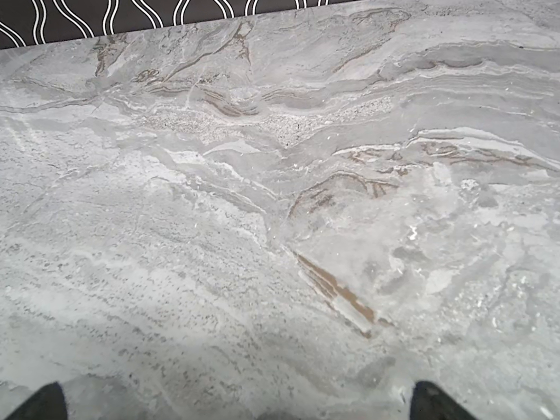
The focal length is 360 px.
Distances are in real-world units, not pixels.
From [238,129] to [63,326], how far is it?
0.157m

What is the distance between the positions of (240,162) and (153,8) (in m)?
0.260

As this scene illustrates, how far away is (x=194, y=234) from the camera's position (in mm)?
195

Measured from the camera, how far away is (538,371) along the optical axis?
152 millimetres

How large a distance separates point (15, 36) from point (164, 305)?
1.288 ft

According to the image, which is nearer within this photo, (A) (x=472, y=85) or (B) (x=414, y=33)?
(A) (x=472, y=85)

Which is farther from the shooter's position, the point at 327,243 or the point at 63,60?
the point at 63,60

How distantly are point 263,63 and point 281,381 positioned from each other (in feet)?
0.785

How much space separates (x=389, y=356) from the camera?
0.509 feet

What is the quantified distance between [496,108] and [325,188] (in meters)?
0.134

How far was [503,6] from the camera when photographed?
1.126 feet

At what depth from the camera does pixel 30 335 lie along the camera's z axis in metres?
0.161

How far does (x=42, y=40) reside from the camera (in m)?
0.380

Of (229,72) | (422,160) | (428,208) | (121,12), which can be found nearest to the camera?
(428,208)

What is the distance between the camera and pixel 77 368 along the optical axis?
0.152 metres

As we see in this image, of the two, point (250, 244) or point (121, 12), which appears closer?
point (250, 244)

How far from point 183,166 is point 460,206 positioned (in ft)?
0.540

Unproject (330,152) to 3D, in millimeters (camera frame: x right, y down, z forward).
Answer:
(31, -35, 233)

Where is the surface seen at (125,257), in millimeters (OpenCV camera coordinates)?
(-85, 24, 186)

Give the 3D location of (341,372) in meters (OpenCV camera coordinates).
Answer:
(0.025, 0.063, 0.152)

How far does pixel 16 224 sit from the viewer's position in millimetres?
203

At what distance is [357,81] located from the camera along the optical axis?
0.918 ft

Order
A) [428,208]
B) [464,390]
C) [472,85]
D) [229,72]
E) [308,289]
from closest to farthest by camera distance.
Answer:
[464,390] → [308,289] → [428,208] → [472,85] → [229,72]
